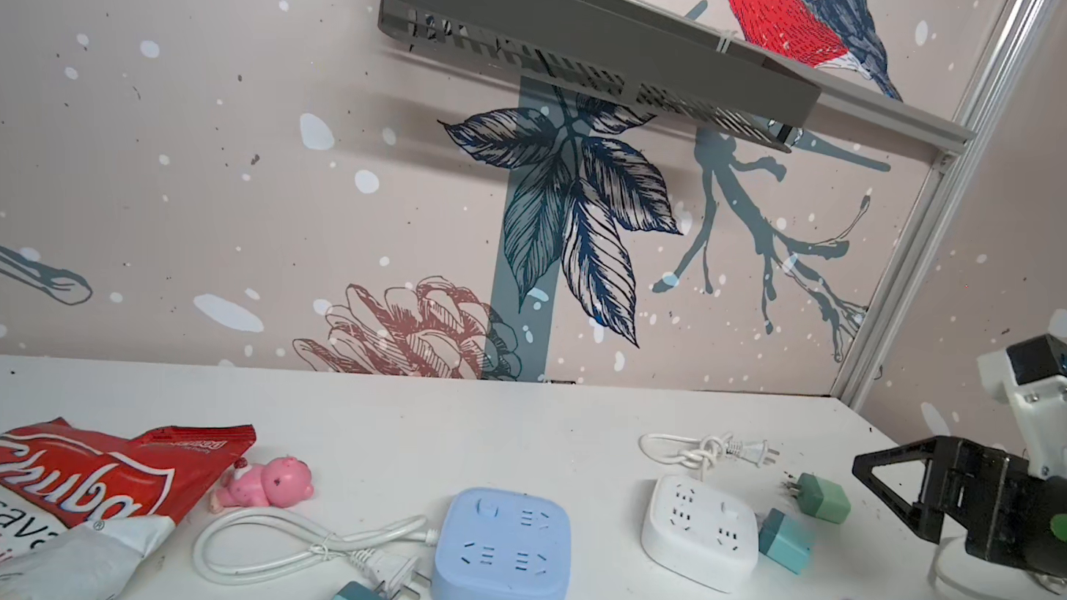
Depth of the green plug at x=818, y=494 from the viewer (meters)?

0.537

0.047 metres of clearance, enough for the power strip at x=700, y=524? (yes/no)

no

